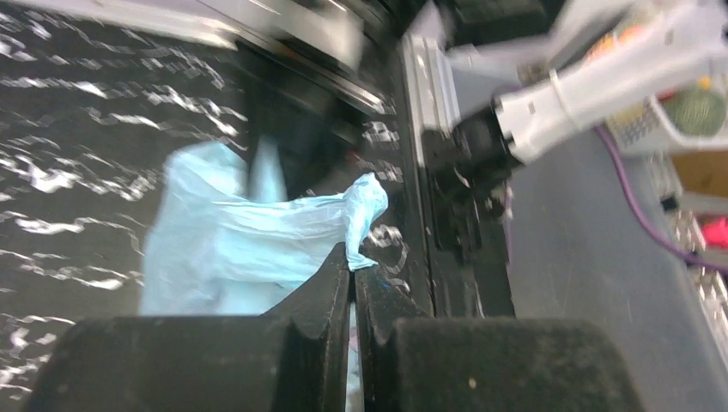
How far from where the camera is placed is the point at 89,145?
419 millimetres

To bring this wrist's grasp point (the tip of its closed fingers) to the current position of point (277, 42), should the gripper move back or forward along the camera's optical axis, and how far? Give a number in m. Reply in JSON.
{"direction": "forward", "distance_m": 0.026}

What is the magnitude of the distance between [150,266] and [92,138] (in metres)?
0.18

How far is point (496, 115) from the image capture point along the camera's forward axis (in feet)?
1.38

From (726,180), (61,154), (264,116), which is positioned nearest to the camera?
(264,116)

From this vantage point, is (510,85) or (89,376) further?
(510,85)

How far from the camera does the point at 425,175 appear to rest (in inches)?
21.68

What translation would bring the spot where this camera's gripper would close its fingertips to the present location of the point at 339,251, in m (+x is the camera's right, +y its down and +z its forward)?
(-0.004, -0.003, -0.019)

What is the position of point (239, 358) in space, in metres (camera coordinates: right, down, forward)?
(-0.010, 0.013, 0.032)

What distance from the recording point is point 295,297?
0.298 feet

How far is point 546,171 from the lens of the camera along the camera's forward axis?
63.5 centimetres

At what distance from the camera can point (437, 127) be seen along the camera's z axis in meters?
0.60

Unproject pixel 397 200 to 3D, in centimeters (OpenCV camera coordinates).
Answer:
(5.5, -1.3, 51.8)

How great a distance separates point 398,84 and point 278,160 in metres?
0.45

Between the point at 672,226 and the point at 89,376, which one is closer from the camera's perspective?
the point at 89,376

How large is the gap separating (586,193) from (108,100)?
741 mm

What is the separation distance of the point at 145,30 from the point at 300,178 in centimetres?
43.7

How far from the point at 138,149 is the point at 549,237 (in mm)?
587

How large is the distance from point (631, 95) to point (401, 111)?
12.29 inches

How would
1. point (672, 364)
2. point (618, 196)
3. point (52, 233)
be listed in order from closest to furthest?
1. point (52, 233)
2. point (672, 364)
3. point (618, 196)

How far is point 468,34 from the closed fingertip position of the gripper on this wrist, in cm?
16.1

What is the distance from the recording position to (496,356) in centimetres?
3.2

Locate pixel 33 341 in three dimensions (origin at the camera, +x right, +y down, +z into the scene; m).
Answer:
(-0.296, 0.120, 0.335)

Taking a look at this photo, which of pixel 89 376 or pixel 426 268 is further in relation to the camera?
pixel 426 268

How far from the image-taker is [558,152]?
667mm

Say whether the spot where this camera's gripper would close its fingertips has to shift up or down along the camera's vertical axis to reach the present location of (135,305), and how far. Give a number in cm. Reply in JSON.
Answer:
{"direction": "down", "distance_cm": 8.0}

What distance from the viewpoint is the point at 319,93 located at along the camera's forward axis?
0.571 ft
